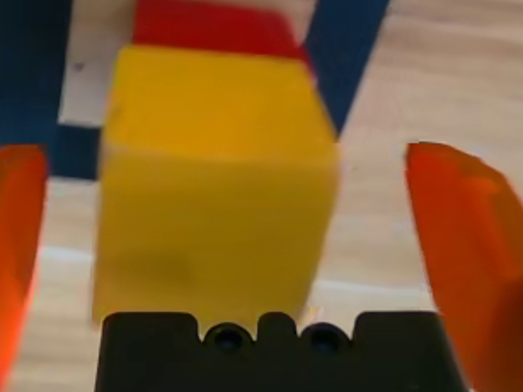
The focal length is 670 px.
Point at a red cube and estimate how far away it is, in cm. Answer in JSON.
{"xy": [213, 24], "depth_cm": 16.3}
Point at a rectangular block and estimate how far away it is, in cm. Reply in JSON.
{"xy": [218, 159], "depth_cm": 10.5}
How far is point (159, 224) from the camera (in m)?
0.109
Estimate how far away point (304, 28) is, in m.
0.180
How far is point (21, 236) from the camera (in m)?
0.125
